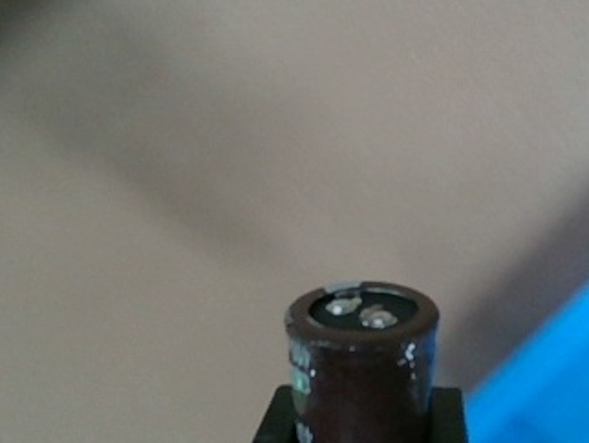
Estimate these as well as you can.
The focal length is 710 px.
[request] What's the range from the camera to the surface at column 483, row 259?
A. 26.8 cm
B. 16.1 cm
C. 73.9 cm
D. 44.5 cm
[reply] A
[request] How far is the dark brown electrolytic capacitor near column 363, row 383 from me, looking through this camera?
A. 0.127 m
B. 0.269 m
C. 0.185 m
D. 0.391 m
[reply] A
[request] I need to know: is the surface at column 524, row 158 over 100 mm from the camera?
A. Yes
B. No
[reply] A
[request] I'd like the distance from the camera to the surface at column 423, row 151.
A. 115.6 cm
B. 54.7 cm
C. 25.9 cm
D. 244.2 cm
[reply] C
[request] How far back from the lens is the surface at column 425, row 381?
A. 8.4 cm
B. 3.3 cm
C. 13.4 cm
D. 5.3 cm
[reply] C
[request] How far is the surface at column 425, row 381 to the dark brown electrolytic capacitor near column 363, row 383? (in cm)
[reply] 1.4 cm
